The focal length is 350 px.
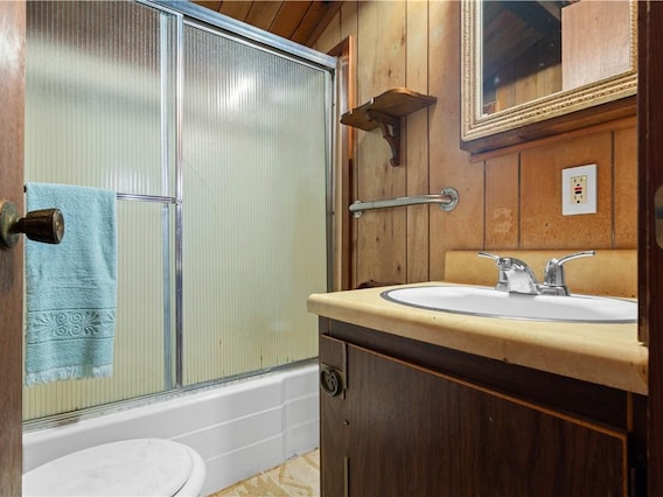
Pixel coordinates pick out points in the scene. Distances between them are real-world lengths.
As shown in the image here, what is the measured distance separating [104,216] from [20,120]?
67cm

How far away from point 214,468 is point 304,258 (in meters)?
0.83

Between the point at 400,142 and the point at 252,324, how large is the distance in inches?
34.9

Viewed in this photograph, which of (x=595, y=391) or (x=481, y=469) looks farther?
(x=481, y=469)

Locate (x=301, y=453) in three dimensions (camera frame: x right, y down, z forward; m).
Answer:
(-0.12, 0.82, 1.41)

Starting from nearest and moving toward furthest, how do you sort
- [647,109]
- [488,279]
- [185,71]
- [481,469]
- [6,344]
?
[647,109] → [6,344] → [481,469] → [488,279] → [185,71]

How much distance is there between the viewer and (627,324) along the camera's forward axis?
46 cm

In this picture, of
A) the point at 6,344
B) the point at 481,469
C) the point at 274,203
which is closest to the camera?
the point at 6,344

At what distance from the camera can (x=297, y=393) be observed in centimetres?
142

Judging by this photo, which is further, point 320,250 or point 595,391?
point 320,250

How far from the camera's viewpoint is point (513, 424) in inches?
17.2

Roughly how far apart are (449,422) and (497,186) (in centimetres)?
73

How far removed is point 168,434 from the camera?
3.70 ft

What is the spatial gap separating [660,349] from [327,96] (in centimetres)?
157

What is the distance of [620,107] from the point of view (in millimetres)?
759

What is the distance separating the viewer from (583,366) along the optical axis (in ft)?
1.24

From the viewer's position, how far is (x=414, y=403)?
545mm

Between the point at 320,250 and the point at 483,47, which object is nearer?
the point at 483,47

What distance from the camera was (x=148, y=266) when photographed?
1.14 metres

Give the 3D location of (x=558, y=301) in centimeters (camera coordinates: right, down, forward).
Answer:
(48, 11, 76)

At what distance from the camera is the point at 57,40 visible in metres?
1.00

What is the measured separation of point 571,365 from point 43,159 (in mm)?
1277

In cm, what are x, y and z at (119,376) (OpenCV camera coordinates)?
(-67, 40, 110)
